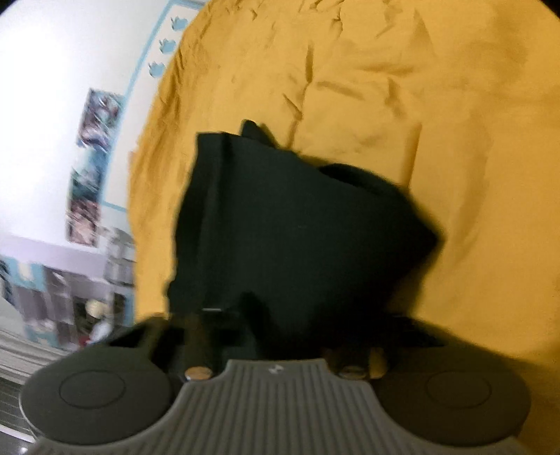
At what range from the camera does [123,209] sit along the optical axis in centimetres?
194.5

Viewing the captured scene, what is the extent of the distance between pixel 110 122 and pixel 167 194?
1.125 m

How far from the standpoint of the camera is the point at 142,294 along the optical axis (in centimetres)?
111.9

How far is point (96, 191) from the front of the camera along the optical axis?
1.778m

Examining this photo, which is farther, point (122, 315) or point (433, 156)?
point (122, 315)

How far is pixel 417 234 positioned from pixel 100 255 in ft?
8.821

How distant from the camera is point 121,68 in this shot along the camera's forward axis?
1321 mm

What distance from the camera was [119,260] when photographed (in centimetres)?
177.9

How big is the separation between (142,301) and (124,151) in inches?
49.64

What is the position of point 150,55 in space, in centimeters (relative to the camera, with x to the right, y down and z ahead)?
(-89.2, -125.1, 133.2)

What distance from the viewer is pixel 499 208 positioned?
0.089 meters

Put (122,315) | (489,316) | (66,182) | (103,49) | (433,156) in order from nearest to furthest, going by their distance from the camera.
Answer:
(489,316) → (433,156) → (103,49) → (66,182) → (122,315)

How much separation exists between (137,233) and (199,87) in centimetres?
97.1

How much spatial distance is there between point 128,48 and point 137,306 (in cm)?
170.6

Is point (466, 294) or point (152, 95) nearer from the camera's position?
point (466, 294)

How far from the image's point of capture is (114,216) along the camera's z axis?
1.953 metres

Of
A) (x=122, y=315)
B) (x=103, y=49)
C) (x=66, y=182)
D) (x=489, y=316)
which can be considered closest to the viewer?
(x=489, y=316)

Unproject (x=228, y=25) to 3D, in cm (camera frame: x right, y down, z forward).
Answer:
(-24.5, -100.4, 92.7)

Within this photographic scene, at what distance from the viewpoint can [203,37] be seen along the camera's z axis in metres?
1.089

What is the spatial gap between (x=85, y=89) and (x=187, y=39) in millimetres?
878

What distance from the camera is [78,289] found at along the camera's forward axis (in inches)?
81.52

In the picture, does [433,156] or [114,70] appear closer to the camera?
[433,156]

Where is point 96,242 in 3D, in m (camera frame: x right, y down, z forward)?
(-1.713, 0.055, 2.022)
